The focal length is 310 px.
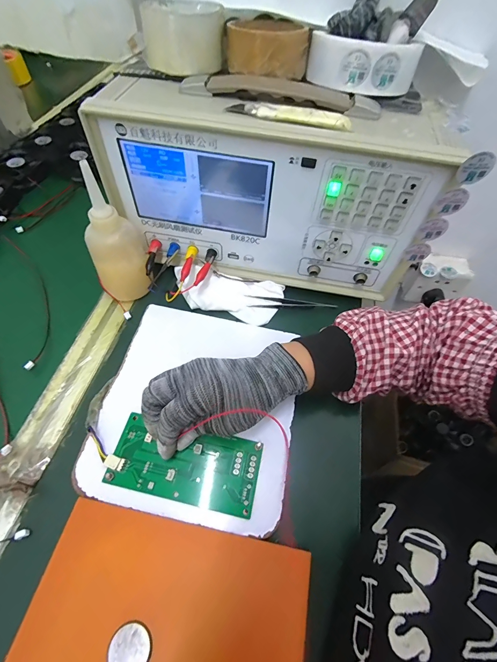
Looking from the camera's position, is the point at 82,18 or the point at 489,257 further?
the point at 489,257

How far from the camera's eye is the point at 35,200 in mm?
511

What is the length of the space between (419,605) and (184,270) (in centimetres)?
36.2

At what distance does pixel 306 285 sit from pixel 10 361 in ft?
1.205

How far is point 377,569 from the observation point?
0.222m

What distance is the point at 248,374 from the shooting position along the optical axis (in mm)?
273

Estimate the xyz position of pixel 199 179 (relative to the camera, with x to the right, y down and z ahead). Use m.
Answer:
(-0.052, -0.159, 0.326)

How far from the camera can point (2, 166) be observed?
524 millimetres

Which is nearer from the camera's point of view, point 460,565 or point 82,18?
point 460,565

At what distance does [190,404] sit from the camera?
25.0 cm

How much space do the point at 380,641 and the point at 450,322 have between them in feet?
0.834

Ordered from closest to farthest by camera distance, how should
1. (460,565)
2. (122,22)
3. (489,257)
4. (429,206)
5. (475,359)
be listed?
(460,565), (475,359), (429,206), (122,22), (489,257)

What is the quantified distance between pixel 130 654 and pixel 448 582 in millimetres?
215

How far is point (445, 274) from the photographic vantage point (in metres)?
0.523

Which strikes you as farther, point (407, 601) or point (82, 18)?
point (82, 18)

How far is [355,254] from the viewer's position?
1.199 ft

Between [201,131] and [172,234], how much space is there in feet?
0.436

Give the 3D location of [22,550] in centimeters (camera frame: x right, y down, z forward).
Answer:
(-19.4, 18.8, 26.5)

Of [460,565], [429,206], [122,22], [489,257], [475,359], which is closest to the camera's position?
[460,565]

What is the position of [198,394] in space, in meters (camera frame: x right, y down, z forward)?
(-0.040, 0.051, 0.248)

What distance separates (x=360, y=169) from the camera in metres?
0.286

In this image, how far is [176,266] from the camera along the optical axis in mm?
414

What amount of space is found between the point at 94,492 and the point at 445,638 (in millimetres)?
265
